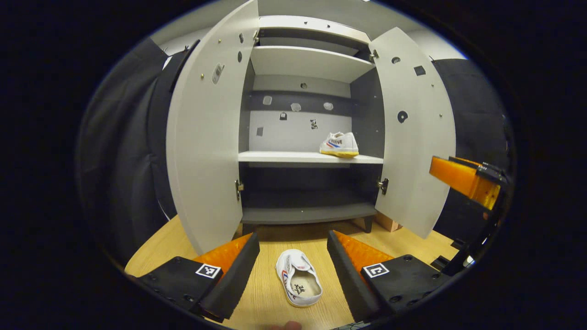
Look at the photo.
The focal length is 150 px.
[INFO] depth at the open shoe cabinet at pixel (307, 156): 0.419 m
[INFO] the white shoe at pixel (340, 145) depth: 0.426 m
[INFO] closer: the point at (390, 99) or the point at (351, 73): the point at (390, 99)
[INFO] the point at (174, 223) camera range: 0.450 m
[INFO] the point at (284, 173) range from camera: 0.683 m
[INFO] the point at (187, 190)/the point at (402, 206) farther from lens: the point at (402, 206)
